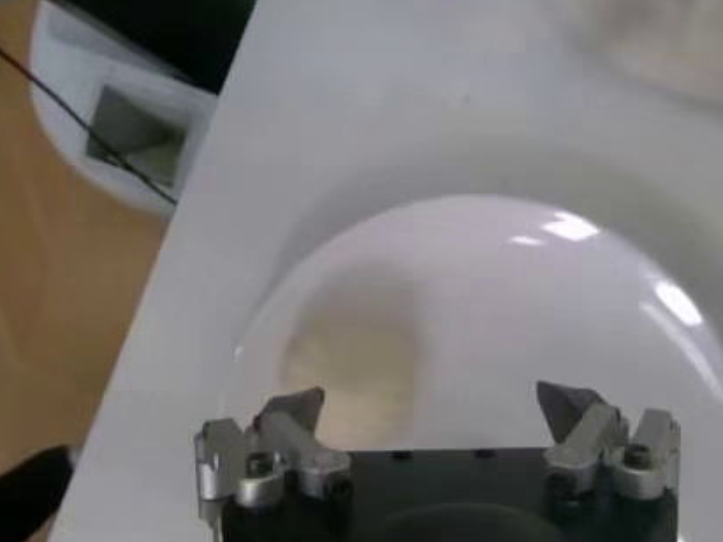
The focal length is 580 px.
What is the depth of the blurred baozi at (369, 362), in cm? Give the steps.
Actual span: about 8.4 cm
Edge pixels: (282, 362), (417, 362)
Span in pixels = 417 - 282 = 135 px
Distance from the camera = focal length * actual span / span in pixels = 580 * 8.4 / 135 = 36.1 cm
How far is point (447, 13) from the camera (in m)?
0.387
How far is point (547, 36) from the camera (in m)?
0.382
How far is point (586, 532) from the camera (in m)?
0.141
